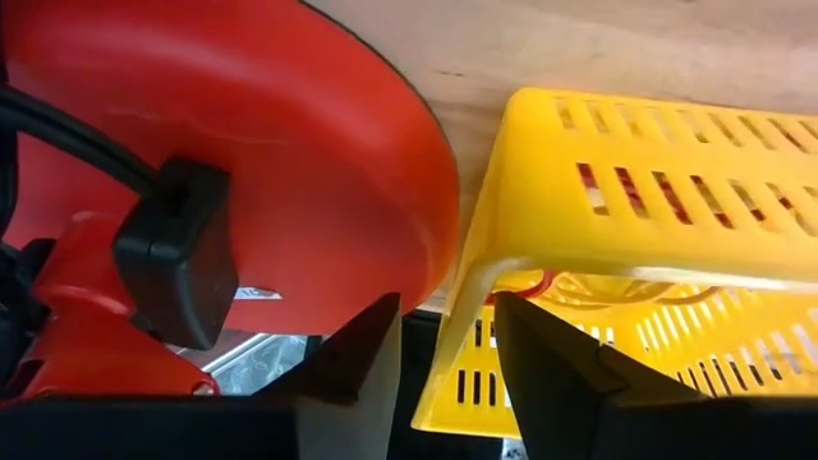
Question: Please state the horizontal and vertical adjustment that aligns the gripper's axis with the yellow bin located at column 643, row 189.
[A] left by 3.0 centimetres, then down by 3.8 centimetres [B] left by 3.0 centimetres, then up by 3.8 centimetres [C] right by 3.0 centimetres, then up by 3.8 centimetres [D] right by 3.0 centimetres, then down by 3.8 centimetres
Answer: [C]

